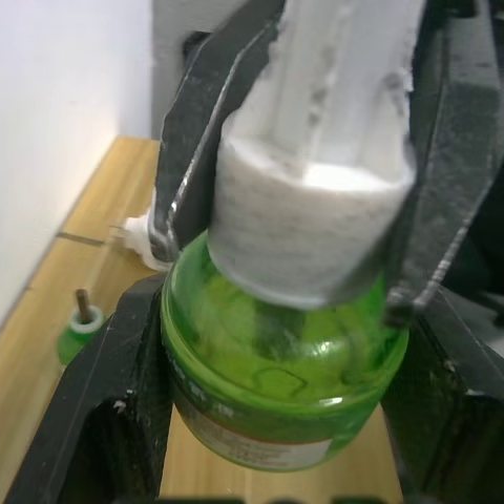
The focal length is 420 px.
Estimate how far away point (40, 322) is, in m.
0.34
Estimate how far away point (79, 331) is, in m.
0.27
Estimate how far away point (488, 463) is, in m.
0.06
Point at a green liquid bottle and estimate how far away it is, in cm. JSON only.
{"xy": [277, 390], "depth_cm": 5.9}
